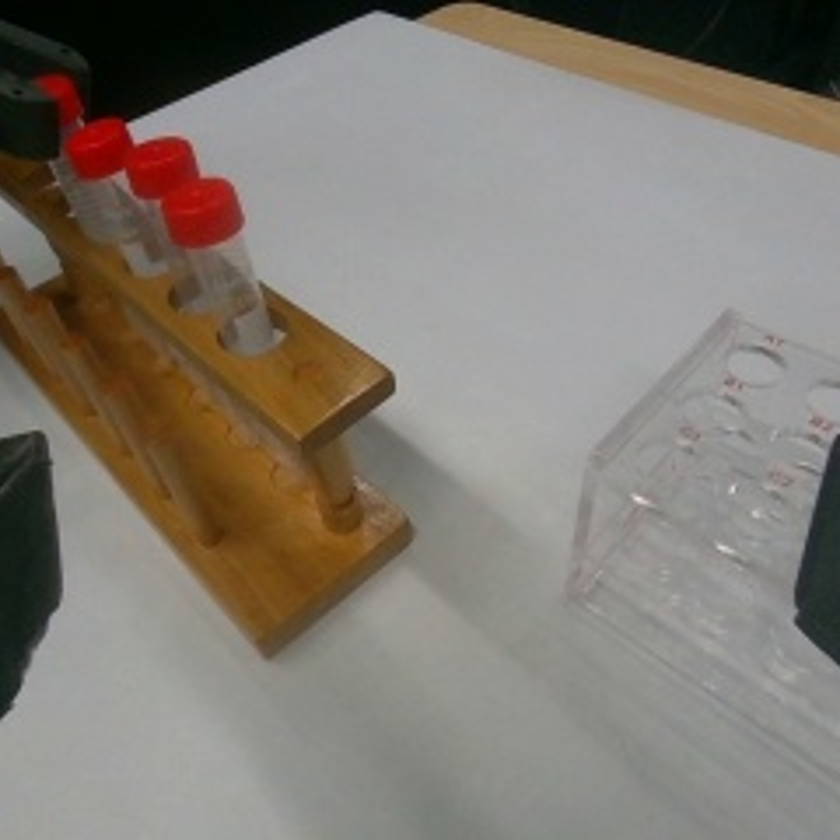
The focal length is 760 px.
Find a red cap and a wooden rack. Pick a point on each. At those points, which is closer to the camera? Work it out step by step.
Red cap: pixel (204, 208), depth: about 19.9 cm
Wooden rack: pixel (211, 428), depth: about 30.7 cm
Compare the depths: 19.9 < 30.7
Answer: red cap
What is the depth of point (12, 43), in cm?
25.5
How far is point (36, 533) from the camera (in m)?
0.074
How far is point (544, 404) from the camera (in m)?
0.314
